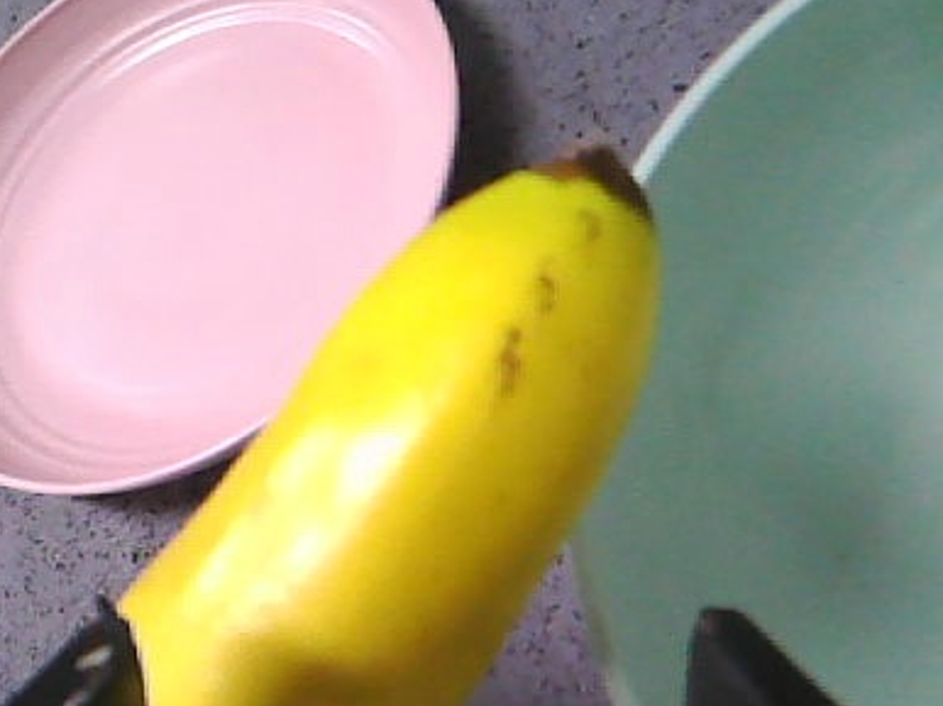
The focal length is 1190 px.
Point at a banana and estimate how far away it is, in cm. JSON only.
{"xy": [323, 619], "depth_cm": 12.9}
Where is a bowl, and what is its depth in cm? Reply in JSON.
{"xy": [160, 191], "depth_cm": 38.5}
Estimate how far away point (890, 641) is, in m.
0.22
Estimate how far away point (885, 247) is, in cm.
24.3
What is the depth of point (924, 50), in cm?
22.2
